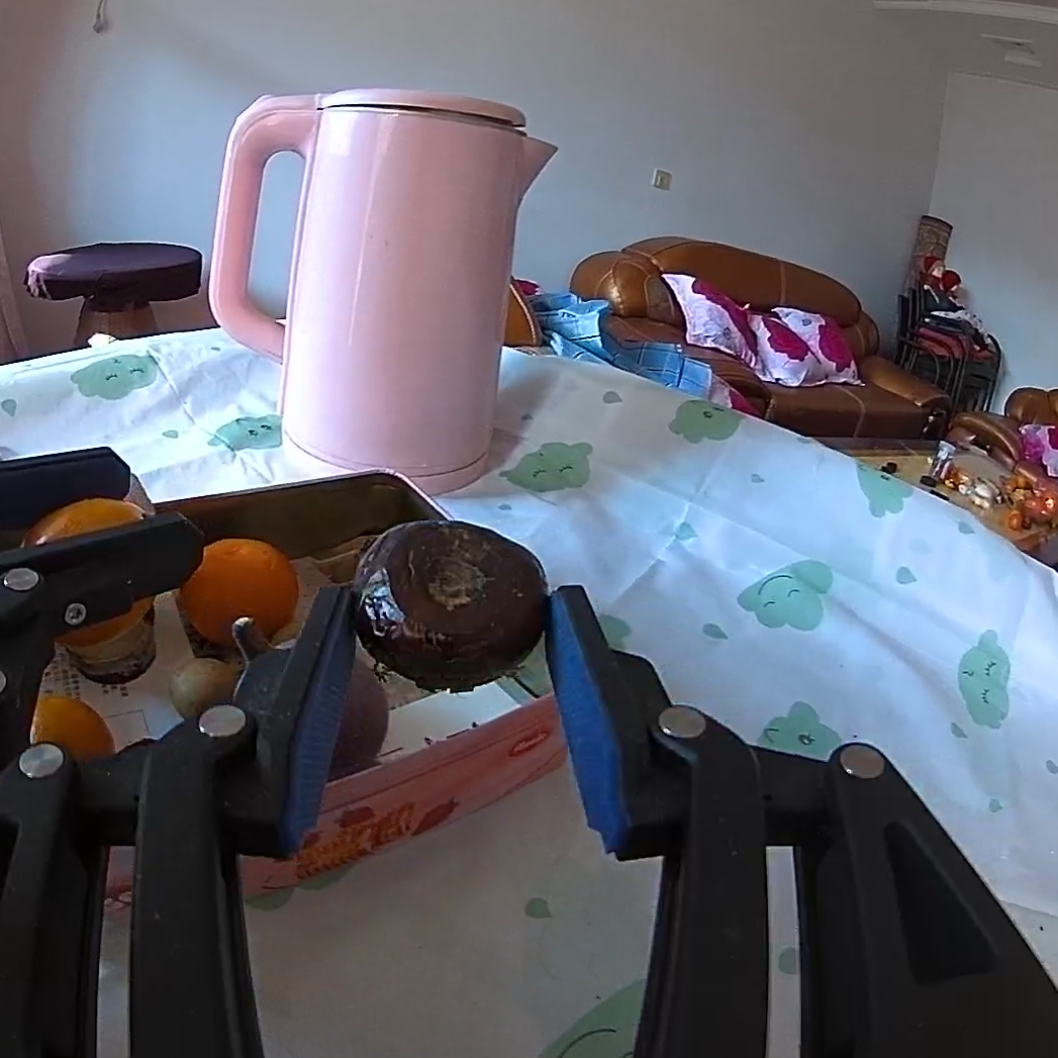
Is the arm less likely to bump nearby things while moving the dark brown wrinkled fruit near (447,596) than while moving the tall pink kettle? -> Yes.
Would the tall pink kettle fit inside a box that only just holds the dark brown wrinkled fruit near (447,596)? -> No.
